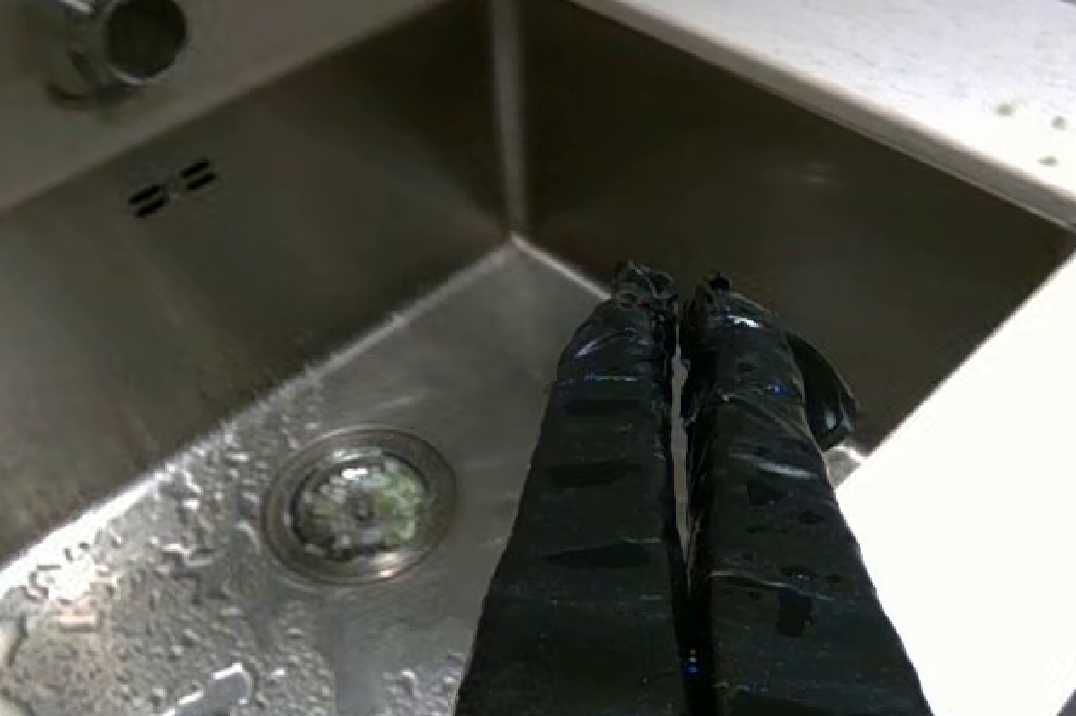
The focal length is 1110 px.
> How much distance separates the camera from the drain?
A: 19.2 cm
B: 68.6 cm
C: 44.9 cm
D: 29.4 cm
B
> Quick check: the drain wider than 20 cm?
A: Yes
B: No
B
